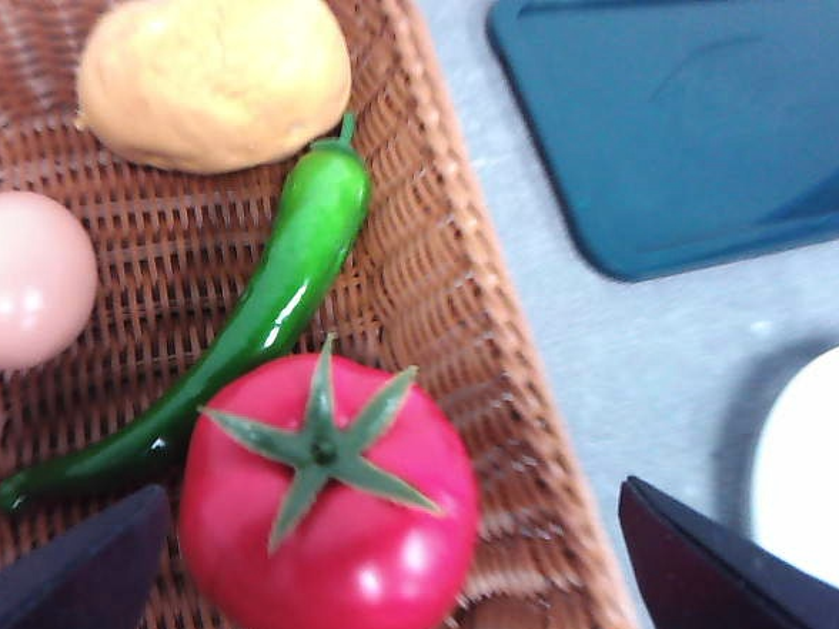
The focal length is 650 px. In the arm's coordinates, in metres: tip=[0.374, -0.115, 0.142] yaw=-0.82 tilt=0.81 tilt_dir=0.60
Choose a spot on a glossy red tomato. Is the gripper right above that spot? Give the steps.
Glossy red tomato: at (330, 505)
Spot straight below the gripper: (379, 526)
Error right in the picture ~ -0.012 m
Error up in the picture ~ 0.005 m
Picture right, in the arm's axes = (cos(yaw), sin(yaw)) = (cos(-0.82), sin(-0.82)) = (0.682, -0.731)
Picture up, in the arm's axes = (-sin(yaw), cos(yaw)) = (0.731, 0.682)
Move = error right * picture right + error up * picture up = -0.012 * (0.682, -0.731) + 0.005 * (0.731, 0.682) = (-0.005, 0.012) m
Goal = tip + move = (0.374, -0.115) + (-0.005, 0.012) = (0.369, -0.103) m
Length of the move = sqrt((-0.005)**2 + 0.012**2) = 0.013 m
Lined up (within 0.02 m)? 0.013 < 0.02, so yes
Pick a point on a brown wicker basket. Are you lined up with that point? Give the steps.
Brown wicker basket: at (500, 344)
Spot straight below the gripper: (379, 526)
Error right in the picture ~ 0.039 m
Error up in the picture ~ 0.058 m
Picture right, in the arm's axes = (cos(yaw), sin(yaw)) = (cos(-0.82), sin(-0.82)) = (0.682, -0.731)
Picture up, in the arm's axes = (-sin(yaw), cos(yaw)) = (0.731, 0.682)
Move = error right * picture right + error up * picture up = 0.039 * (0.682, -0.731) + 0.058 * (0.731, 0.682) = (0.069, 0.011) m
Goal = tip + move = (0.374, -0.115) + (0.069, 0.011) = (0.443, -0.104) m
Length of the move = sqrt(0.069**2 + 0.011**2) = 0.070 m
Lined up (within 0.02 m)? 0.070 >= 0.02, so no
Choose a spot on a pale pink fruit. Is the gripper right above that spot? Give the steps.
Pale pink fruit: at (14, 278)
Spot straight below the gripper: (379, 526)
Error right in the picture ~ -0.104 m
Error up in the picture ~ 0.073 m
Picture right, in the arm's axes = (cos(yaw), sin(yaw)) = (cos(-0.82), sin(-0.82)) = (0.682, -0.731)
Picture up, in the arm's axes = (-sin(yaw), cos(yaw)) = (0.731, 0.682)
Move = error right * picture right + error up * picture up = -0.104 * (0.682, -0.731) + 0.073 * (0.731, 0.682) = (-0.018, 0.126) m
Goal = tip + move = (0.374, -0.115) + (-0.018, 0.126) = (0.356, 0.011) m
Length of the move = sqrt((-0.018)**2 + 0.126**2) = 0.127 m
Lined up (within 0.02 m)? 0.127 >= 0.02, so no
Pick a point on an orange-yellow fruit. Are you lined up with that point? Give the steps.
Orange-yellow fruit: at (216, 79)
Spot straight below the gripper: (379, 526)
Error right in the picture ~ -0.052 m
Error up in the picture ~ 0.138 m
Picture right, in the arm's axes = (cos(yaw), sin(yaw)) = (cos(-0.82), sin(-0.82)) = (0.682, -0.731)
Picture up, in the arm's axes = (-sin(yaw), cos(yaw)) = (0.731, 0.682)
Move = error right * picture right + error up * picture up = -0.052 * (0.682, -0.731) + 0.138 * (0.731, 0.682) = (0.065, 0.132) m
Goal = tip + move = (0.374, -0.115) + (0.065, 0.132) = (0.439, 0.017) m
Length of the move = sqrt(0.065**2 + 0.132**2) = 0.147 m
Lined up (within 0.02 m)? 0.147 >= 0.02, so no
